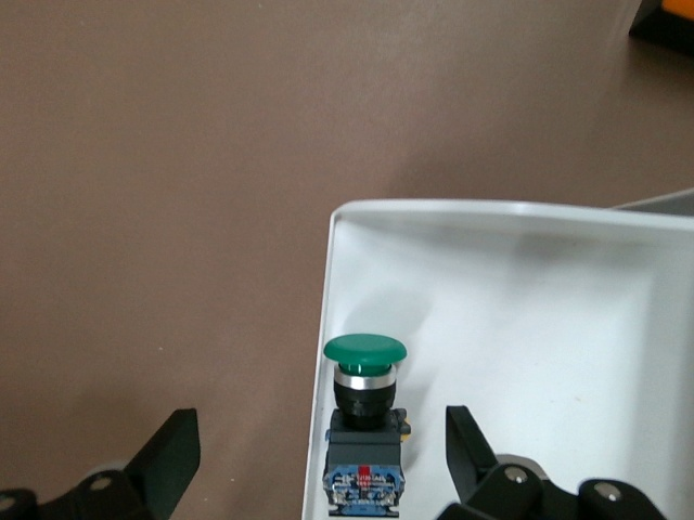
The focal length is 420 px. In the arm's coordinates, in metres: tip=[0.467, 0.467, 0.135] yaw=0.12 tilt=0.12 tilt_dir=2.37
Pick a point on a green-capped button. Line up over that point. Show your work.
Green-capped button: pixel (362, 354)
Spot straight below the gripper: (330, 389)
Error right in the picture: about 0.015 m
Error up in the picture: about 0.018 m
Picture right, in the arm's axes = (cos(yaw), sin(yaw)) = (cos(0.12), sin(0.12)) = (0.993, 0.120)
Picture up, in the arm's axes = (-sin(yaw), cos(yaw)) = (-0.120, 0.993)
Move = error right * picture right + error up * picture up = 0.015 * (0.993, 0.120) + 0.018 * (-0.120, 0.993) = (0.013, 0.020) m
Target = tip + move = (0.467, 0.467) + (0.013, 0.020) = (0.480, 0.487) m
Length of the move = sqrt(0.013^2 + 0.020^2) = 0.024 m
Lined up before moving (within 0.02 m)? 0.024 >= 0.02, so no
